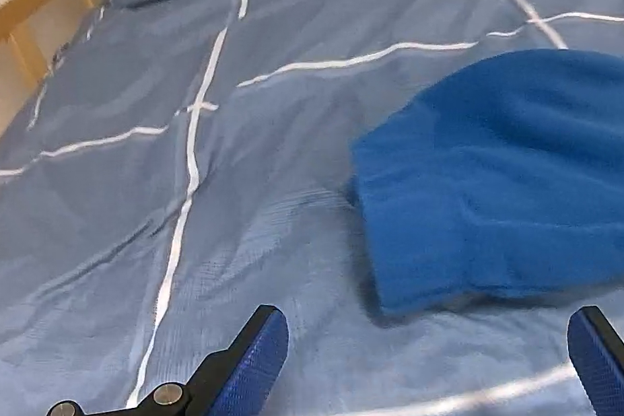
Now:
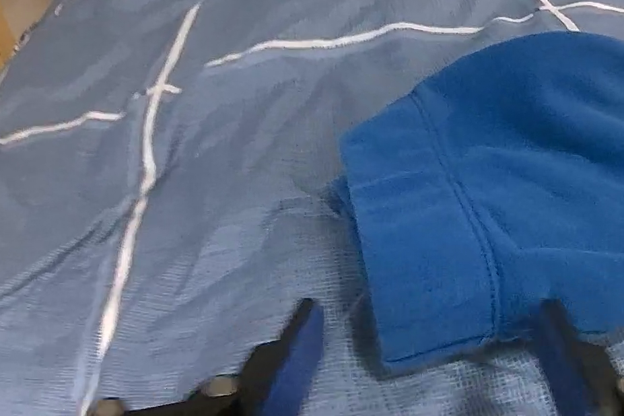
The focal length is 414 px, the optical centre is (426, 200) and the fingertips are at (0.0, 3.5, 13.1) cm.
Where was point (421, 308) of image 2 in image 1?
[408, 272]
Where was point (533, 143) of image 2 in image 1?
[506, 141]
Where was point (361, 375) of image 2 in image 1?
[366, 323]
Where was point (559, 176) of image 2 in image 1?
[523, 167]
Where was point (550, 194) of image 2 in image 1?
[513, 182]
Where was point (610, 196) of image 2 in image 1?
[566, 183]
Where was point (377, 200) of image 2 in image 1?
[377, 191]
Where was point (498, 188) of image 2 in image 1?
[470, 177]
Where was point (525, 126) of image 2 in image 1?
[500, 128]
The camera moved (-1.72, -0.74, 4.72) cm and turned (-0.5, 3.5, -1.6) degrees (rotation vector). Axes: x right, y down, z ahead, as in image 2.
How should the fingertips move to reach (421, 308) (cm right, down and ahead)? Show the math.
In image 1: (408, 272)
Lens distortion: small
Corrected for the turn = (408, 272) rotated by (0.5, -3.5, 1.6) degrees = (381, 268)
Shift in x = 381 - 421 = -40 px
Pixels from centre = 381 - 426 = -45 px
Depth = (focal length * move right - pixels from centre * move ahead) / shift = (414 * (-1.72) - (-45) * 4.72) / (-40) = (-712.08 - (-212.4)) / (-40) = -499.68 / (-40) = 12.5 cm
Right of the camera = (x - centre x) * depth / focal length = (421 - 426) * 12.5 / 414 = -0.2 cm
Down from the camera = (y - centre y) * depth / focal length = (308 - 200) * 12.5 / 414 = 3.3 cm
From the fingertips = (right, down, depth) - fingertips = (-0.2, 3.3, 12.5) - (0.0, 3.5, 13.1) = (-0.2, -0.2, -0.6) cm
Between the fingers? yes
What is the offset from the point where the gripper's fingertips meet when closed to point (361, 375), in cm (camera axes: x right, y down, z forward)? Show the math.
In image 1: (366, 323)
Lens distortion: too large to triangulate
Depth: about 13.8 cm
Right of the camera: about -2.3 cm
Down from the camera: about 6.3 cm
From the fingertips = (right, down, depth) - fingertips = (-2.3, 6.3, 13.8) - (0.0, 3.5, 13.1) = (-2.3, 2.8, 0.7) cm
Between the fingers? no
